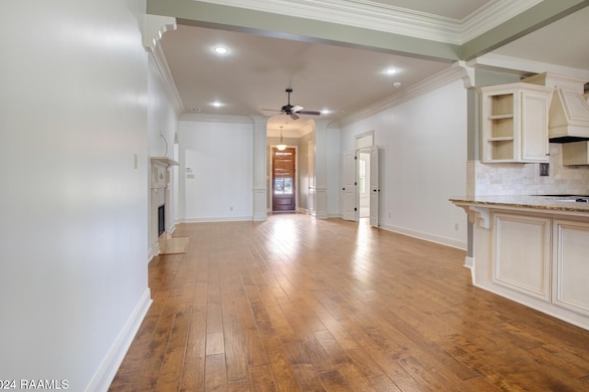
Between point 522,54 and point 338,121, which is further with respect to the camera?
point 338,121

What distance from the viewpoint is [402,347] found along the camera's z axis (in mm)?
2081

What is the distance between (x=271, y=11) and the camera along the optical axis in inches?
121

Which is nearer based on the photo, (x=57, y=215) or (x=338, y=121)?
(x=57, y=215)

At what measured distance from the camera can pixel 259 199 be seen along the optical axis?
8.86 m

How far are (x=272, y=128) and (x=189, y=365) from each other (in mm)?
9356

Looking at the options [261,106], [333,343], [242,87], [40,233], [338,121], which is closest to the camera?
[40,233]

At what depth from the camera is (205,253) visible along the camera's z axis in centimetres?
480

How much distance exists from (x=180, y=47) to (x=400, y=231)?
5.33 m

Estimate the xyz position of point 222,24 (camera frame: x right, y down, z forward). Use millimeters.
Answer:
(-698, -1668, 2978)

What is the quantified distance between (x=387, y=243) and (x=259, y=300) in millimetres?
3278

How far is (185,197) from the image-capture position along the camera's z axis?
838 cm

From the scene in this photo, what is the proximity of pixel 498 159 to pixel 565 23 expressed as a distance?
1.55m

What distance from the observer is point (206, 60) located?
4.74 metres

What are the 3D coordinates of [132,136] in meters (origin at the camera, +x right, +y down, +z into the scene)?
(-1.20, -0.44, 2.29)

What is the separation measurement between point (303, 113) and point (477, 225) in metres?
4.03

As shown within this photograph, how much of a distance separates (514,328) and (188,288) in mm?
2920

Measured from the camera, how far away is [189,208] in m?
8.41

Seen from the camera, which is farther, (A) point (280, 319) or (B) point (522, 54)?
(B) point (522, 54)

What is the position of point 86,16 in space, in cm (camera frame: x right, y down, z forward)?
(-98, -84, 145)

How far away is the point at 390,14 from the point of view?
132 inches

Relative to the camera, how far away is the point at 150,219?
4.51 m

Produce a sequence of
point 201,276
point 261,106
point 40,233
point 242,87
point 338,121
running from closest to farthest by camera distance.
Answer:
point 40,233
point 201,276
point 242,87
point 261,106
point 338,121
